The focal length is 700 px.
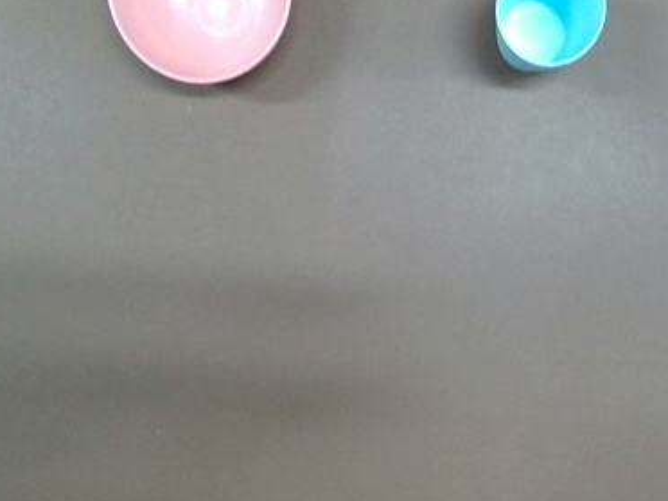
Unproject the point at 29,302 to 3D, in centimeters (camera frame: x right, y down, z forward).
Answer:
(-26.0, 4.6, 62.8)

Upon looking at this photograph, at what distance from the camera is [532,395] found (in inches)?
22.66

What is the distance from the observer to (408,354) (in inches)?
23.12

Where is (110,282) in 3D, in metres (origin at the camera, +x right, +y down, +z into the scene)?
(-0.189, 0.029, 0.617)

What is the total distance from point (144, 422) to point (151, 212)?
0.184 m

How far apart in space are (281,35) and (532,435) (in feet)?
1.298

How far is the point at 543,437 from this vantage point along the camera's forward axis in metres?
0.577

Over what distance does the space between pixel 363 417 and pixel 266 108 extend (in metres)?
0.272

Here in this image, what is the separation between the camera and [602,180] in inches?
21.99

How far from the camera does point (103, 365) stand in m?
0.623

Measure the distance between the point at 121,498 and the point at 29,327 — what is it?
0.559 feet

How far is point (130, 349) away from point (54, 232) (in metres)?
0.117

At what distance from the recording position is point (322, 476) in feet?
1.981

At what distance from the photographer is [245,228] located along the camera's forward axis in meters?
0.600

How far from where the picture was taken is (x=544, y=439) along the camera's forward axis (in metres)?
0.576

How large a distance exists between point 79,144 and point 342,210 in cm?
22.6

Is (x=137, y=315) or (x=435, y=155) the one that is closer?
(x=435, y=155)

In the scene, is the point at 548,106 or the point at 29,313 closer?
the point at 548,106

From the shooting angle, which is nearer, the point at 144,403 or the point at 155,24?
the point at 155,24

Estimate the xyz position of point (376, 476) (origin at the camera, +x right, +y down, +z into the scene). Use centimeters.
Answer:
(3.7, 19.9, 59.7)

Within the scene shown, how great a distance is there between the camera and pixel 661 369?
0.560m
